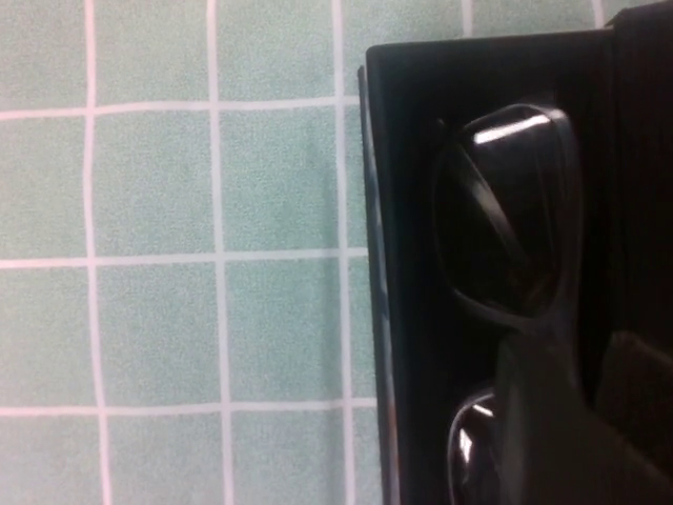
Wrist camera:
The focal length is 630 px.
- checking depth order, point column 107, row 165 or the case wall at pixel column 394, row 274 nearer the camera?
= case wall at pixel column 394, row 274
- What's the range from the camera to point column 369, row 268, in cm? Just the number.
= 19.6
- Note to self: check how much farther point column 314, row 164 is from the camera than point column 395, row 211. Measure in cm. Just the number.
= 3.5
